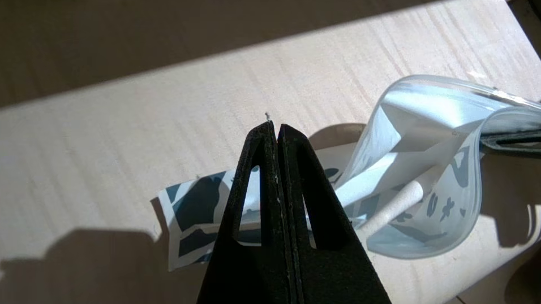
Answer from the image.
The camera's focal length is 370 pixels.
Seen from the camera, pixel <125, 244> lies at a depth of 18.3 cm.
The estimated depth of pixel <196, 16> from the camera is 22.8 cm.
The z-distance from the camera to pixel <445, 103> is 17.9 cm.
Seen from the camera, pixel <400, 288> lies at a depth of 23.2 cm.
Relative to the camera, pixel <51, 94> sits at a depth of 18.7 cm.
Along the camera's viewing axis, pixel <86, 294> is 17.1 cm out.
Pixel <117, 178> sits 18.9 cm from the camera.
